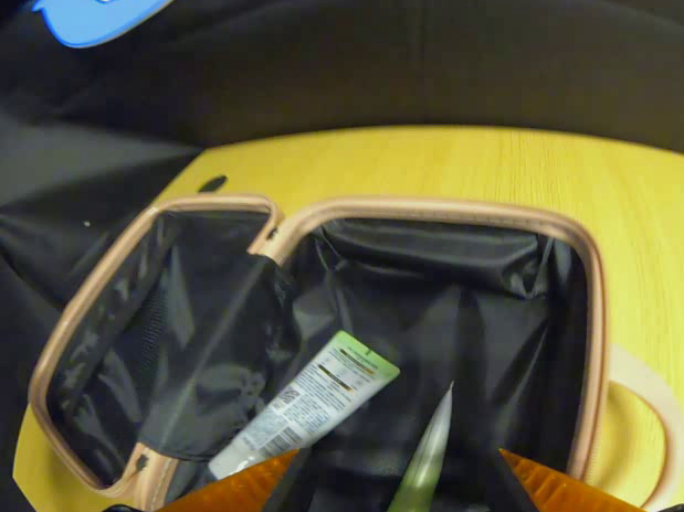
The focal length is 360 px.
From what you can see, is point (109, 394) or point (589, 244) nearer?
point (589, 244)

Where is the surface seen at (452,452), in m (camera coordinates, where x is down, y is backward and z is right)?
(0.131, -0.171, 0.063)

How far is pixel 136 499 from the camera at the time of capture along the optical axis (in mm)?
139

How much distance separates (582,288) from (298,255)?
0.210 metres

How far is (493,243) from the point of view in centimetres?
22.7

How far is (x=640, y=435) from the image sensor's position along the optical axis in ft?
0.467

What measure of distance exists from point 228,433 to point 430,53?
44.1cm

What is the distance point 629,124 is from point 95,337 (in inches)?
25.82

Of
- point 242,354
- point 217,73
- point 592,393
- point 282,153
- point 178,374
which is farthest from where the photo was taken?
point 282,153

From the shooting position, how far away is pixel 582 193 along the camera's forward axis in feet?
1.017

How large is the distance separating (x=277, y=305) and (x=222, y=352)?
0.062 m

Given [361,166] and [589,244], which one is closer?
[589,244]

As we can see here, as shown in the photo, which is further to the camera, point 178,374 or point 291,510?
point 178,374

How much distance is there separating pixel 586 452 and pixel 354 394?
0.473 feet

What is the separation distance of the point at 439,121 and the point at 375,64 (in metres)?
0.131

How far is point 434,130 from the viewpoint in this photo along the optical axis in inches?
17.90

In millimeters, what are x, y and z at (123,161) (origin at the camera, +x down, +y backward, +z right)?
(-210, -539, -401)

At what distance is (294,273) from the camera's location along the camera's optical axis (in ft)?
0.925

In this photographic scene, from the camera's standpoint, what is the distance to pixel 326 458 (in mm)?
190

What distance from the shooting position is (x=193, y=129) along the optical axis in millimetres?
532

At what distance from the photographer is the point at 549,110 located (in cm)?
34.6

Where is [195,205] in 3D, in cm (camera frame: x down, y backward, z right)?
(-6.7, -36.4, -16.1)

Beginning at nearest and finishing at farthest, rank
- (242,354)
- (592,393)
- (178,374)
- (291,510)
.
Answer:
(291,510) → (592,393) → (178,374) → (242,354)
